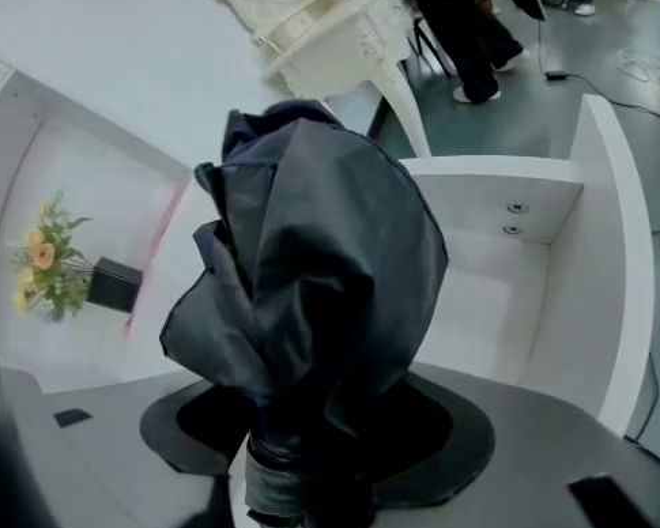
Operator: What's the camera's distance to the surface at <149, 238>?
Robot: About 48.0 centimetres.
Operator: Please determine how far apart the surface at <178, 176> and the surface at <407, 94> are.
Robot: It comes to 74.7 centimetres.
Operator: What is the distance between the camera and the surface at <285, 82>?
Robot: The surface at <285, 82> sits about 66.9 centimetres away.
